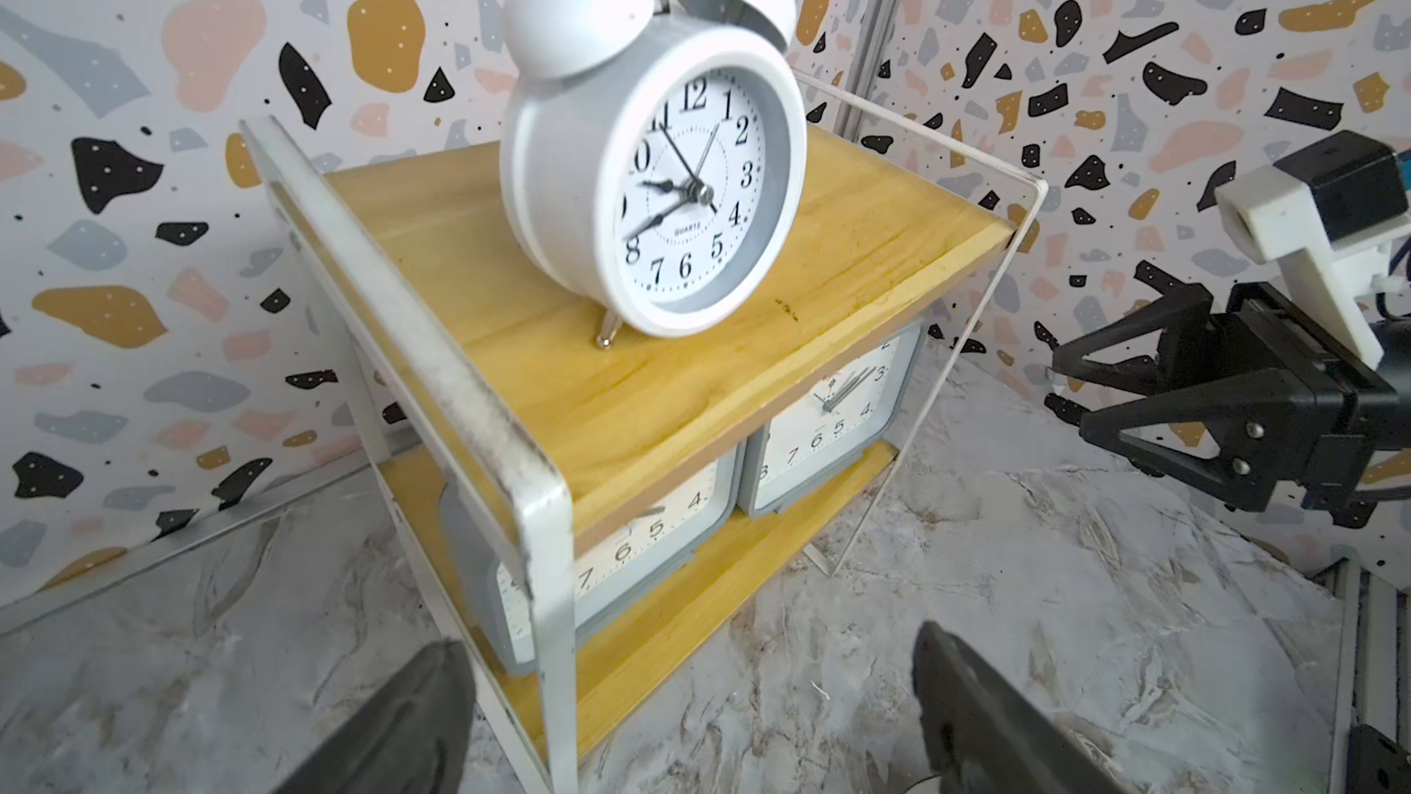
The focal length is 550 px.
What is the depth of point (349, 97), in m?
0.393
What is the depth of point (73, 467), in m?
0.388
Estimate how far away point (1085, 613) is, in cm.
51.3
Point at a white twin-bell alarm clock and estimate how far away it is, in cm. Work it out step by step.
Position in the image: (651, 166)
Endpoints: (515, 91), (798, 91)
Size in pixels = 798 - 515 = 283 px
Real size ≈ 7.6 cm
Depth = focal length × real size / size in pixels = 550 × 7.6 / 283 = 14.8 cm
